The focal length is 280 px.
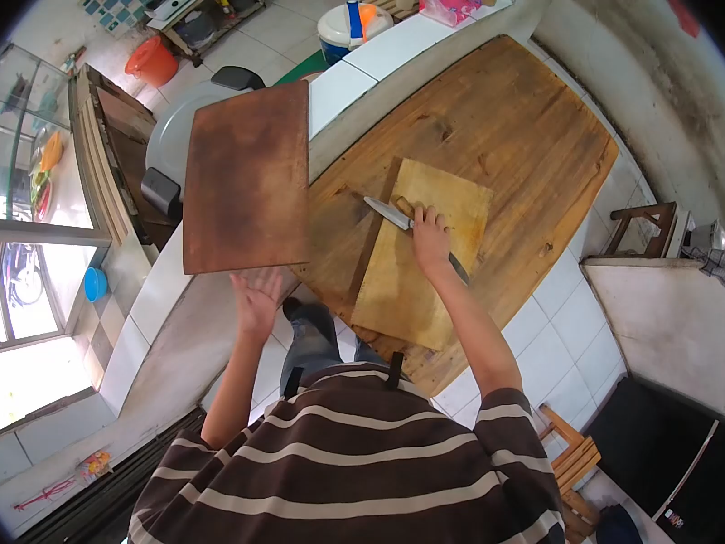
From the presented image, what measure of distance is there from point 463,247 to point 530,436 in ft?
1.473

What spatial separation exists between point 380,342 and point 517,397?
0.401 metres

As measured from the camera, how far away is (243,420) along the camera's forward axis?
0.404m

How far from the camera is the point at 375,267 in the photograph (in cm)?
61.7

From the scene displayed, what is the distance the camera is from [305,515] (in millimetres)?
163

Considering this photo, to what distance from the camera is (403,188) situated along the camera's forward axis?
612 mm

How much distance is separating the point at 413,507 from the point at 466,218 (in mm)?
577

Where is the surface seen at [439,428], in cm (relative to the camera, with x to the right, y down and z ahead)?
(10.2, 20.4, 31.5)

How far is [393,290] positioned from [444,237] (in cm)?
16.5

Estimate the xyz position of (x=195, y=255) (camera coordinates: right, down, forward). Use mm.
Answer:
(-343, -37, 502)

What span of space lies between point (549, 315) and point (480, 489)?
158.5 cm

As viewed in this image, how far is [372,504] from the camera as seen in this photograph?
7.23 inches

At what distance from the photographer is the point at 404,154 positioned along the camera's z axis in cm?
65.0

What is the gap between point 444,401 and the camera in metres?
1.421

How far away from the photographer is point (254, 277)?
54.3 cm

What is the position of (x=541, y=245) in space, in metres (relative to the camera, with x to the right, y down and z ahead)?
(0.483, -0.076, 0.639)

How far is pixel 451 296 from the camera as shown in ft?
1.507

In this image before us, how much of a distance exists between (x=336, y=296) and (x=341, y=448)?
1.361ft
